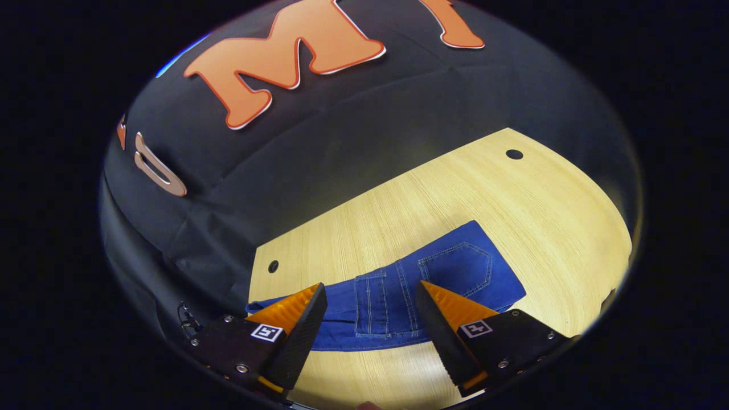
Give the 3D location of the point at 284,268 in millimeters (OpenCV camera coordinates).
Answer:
(-246, 201, 486)

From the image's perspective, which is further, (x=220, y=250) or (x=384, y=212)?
(x=220, y=250)

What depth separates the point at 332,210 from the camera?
0.549 m

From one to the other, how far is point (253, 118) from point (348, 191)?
13.01 inches

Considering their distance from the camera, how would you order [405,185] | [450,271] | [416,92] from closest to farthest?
[450,271], [416,92], [405,185]

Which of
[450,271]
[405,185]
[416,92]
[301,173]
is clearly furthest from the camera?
[405,185]

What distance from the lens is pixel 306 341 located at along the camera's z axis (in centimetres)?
8.0

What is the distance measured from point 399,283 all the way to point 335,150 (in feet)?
1.102

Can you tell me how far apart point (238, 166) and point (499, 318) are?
49.6 cm

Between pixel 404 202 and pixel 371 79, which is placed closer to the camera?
pixel 371 79

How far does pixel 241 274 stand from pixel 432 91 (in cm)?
104.1

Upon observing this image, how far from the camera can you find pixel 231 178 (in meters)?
0.355

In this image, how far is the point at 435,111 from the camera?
1.182 feet

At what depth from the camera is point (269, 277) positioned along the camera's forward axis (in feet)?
1.614

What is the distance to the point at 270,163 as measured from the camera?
36.3cm

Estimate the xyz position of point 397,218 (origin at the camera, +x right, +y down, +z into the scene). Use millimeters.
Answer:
(76, 23, 431)

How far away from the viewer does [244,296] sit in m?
0.709

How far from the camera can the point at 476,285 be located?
0.212 meters

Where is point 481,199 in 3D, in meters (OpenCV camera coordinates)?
(0.261, -0.027, 0.353)

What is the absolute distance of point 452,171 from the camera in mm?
439

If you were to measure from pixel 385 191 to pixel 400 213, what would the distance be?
0.102 m

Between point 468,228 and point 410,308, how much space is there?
0.610 feet
